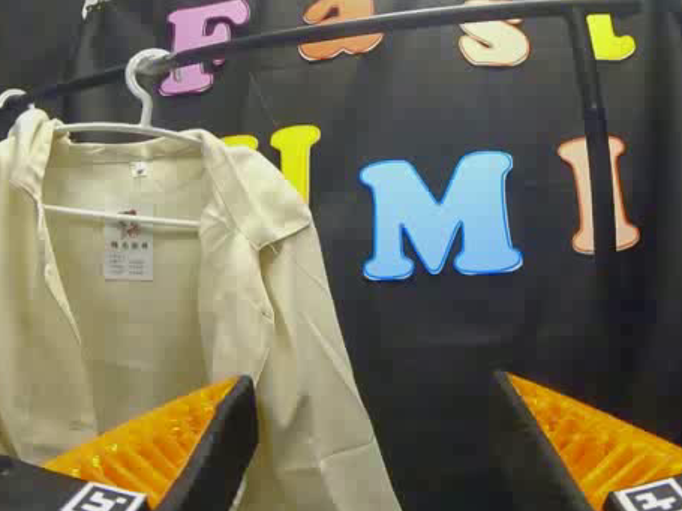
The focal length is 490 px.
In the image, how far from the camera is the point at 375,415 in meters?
1.030

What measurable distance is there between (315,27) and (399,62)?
0.780 m

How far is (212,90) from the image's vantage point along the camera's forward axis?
3.908 feet

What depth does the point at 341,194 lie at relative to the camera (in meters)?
1.094

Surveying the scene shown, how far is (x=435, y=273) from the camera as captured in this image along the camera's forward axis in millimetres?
1034

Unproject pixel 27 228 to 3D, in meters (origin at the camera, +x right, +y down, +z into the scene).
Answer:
(-0.292, -0.015, 0.379)

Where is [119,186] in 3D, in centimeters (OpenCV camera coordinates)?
(-23.2, -7.3, 45.8)

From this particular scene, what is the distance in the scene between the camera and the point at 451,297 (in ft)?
3.354

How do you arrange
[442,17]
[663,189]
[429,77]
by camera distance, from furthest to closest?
[429,77] > [663,189] > [442,17]

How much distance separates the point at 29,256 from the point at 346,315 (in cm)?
76.3

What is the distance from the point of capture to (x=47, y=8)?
1144 millimetres

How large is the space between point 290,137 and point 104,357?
0.825 metres

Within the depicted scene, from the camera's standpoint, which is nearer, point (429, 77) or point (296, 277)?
point (296, 277)

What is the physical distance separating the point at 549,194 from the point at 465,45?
467 mm

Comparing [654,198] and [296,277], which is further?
[654,198]

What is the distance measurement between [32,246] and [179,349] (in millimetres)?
194

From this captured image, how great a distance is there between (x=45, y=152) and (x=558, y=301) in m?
0.970

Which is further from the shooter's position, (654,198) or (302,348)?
(654,198)

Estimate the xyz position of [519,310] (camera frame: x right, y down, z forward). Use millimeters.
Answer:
(380, 146, 985)

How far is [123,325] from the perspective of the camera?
469 mm

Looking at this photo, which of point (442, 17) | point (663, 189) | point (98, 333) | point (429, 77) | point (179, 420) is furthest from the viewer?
point (429, 77)

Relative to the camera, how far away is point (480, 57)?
1031 mm

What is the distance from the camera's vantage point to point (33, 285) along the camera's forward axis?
38.5 cm
